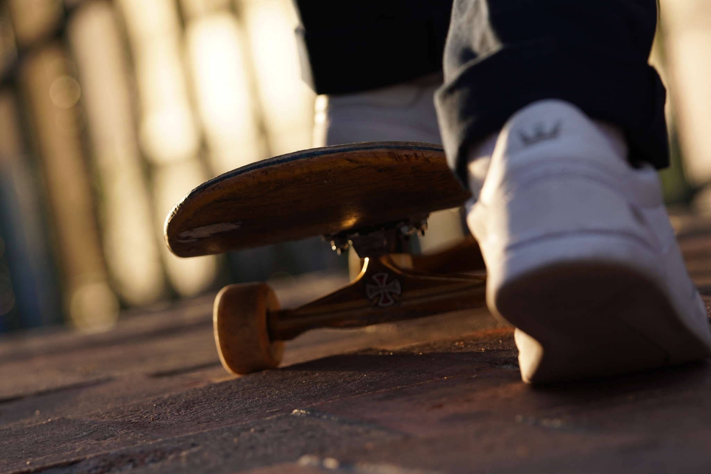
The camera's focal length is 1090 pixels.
The skateboard appears at a camera distance of 0.66 m.
For the wooden skateboard deck versus the skateboard truck near (352, 301), the deeper object is the skateboard truck.
Measured in 3D, the distance from the skateboard truck near (352, 301) to the wooden skateboard deck near (312, 197) is 0.13 m.
The camera sees pixel (409, 301) at a depth of 0.70 m.
The picture puts the skateboard wheel at a depth of 0.69 m.
